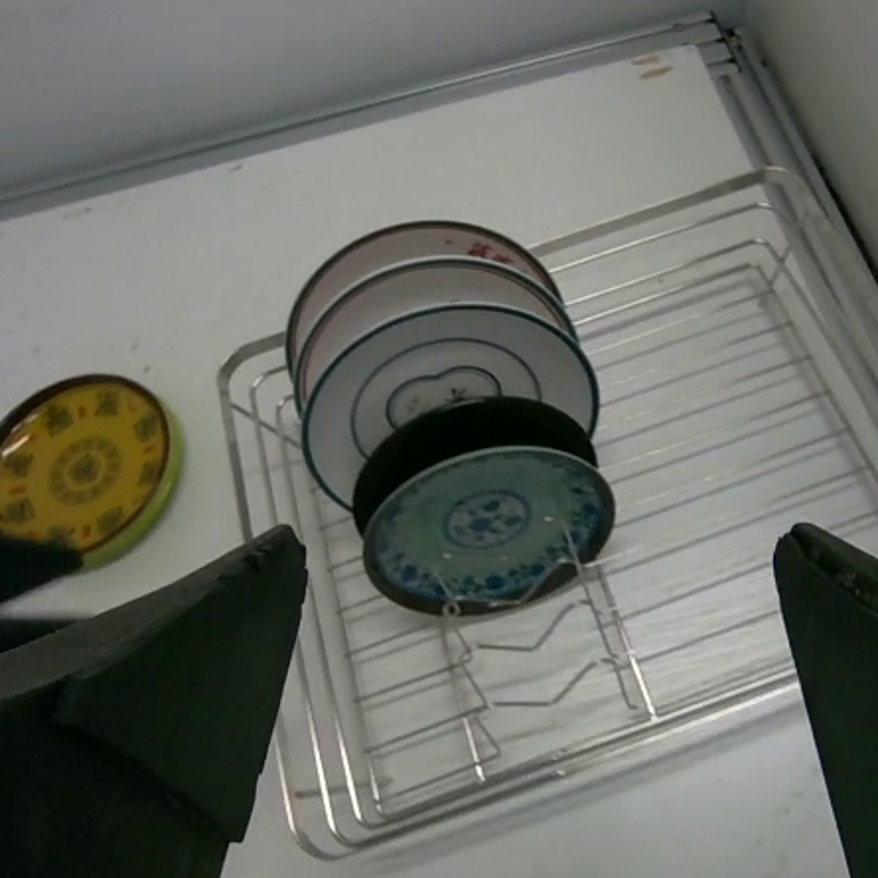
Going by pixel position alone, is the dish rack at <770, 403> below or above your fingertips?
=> In the 2D image, the dish rack at <770, 403> is above the fingertips.
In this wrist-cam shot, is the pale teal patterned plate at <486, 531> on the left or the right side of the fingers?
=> The pale teal patterned plate at <486, 531> lies to the gripper's left.
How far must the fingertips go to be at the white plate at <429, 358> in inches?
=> The gap between the jaw tips and the white plate at <429, 358> is about 12.1in.
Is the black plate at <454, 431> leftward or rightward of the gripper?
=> Compared with the jaws, the black plate at <454, 431> is off to the left.
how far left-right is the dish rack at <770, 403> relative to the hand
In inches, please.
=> The side offset from the fingertips to the dish rack works out to 6.5in right.
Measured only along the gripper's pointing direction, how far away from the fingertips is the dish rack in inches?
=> Along the tool axis, the dish rack sits beyond the tool tip by 11.6in.
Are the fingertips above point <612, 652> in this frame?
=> Yes.
